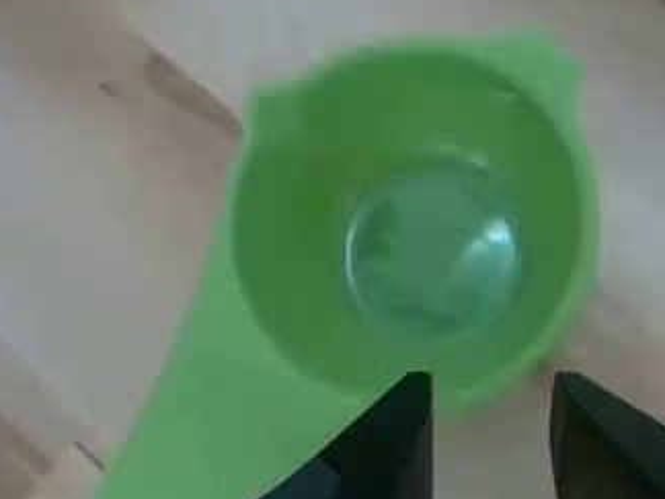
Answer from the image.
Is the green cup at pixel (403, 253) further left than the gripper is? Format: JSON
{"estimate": true}
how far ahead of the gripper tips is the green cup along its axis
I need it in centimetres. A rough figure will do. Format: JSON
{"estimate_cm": 5}
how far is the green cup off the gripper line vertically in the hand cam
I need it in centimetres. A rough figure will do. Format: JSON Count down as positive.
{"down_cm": -1}
